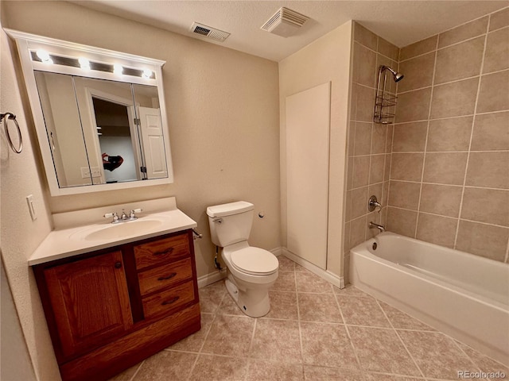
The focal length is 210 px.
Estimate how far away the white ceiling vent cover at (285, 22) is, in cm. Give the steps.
Edges: (260, 27), (309, 18)
True size ≈ 36.6 cm
Apparent size = √((309 − 260)² + (27 − 18)²) = 50 px
Distance = focal length × true size ÷ apparent size = 210 × 36.6 ÷ 50 = 153.7 cm
